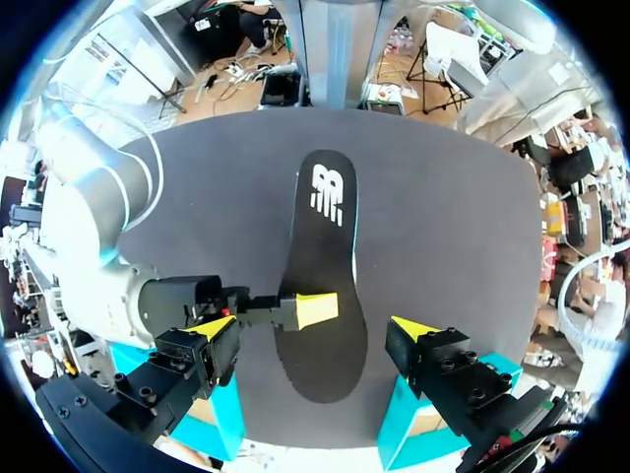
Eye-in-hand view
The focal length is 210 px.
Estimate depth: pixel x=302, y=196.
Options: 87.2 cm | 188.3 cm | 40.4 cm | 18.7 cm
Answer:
18.7 cm
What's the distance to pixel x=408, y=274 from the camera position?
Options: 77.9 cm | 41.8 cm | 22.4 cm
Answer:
41.8 cm
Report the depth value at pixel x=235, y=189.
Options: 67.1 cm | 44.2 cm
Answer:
44.2 cm
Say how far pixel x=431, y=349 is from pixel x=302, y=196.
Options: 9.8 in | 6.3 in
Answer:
6.3 in
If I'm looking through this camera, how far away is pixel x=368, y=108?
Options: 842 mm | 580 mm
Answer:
842 mm
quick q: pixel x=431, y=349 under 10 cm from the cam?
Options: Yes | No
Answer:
Yes
